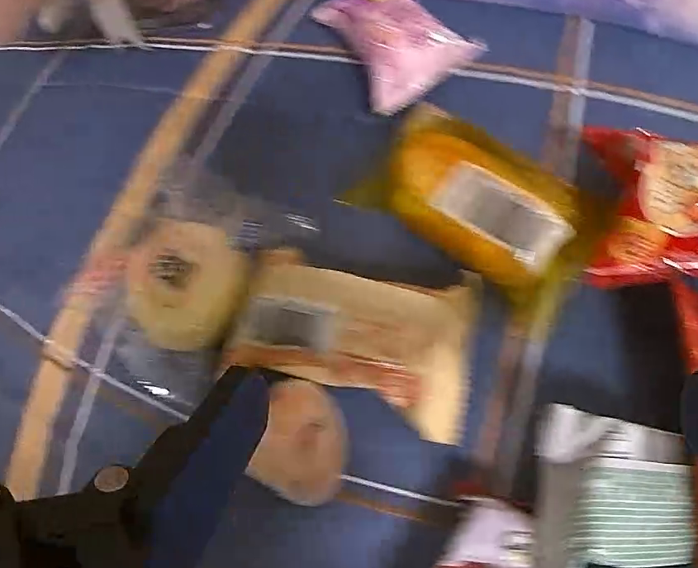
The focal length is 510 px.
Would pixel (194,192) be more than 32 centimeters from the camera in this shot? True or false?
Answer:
False.
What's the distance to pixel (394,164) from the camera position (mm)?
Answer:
Around 211 millimeters.
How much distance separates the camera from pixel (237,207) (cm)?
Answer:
Roughly 21.8 centimeters.
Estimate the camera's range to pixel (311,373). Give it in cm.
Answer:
It's about 19.2 centimeters away.
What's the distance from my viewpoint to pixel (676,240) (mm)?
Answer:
Maybe 165 millimeters.
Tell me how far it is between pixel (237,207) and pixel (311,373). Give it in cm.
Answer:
Approximately 7.8 centimeters.
